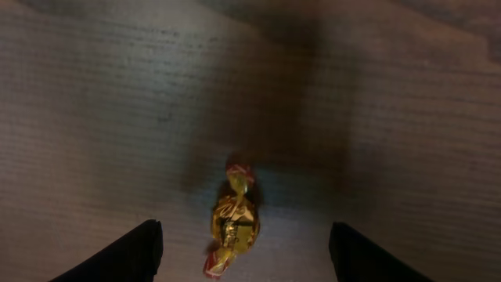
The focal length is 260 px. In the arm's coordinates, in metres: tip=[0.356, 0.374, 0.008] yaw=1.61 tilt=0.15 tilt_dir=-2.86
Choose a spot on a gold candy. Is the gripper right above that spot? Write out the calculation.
Gold candy: at (233, 219)
Where the gripper would land: (250, 212)
Gap right in the image ≈ -0.007 m
Gap up in the image ≈ -0.003 m
Image right, in the arm's axes = (cos(yaw), sin(yaw)) = (cos(1.61), sin(1.61)) = (-0.039, 0.999)
Image up, in the arm's axes = (-sin(yaw), cos(yaw)) = (-0.999, -0.039)
Move = gap right * image right + gap up * image up = -0.007 * (-0.039, 0.999) + (-0.003) * (-0.999, -0.039) = (0.003, -0.007) m
New position = tip + move = (0.356, 0.374) + (0.003, -0.007) = (0.359, 0.367) m
Distance to move = sqrt(0.003^2 + (-0.007)^2) = 0.008 m
Lined up (within 0.02 m)? 0.008 < 0.02, so yes
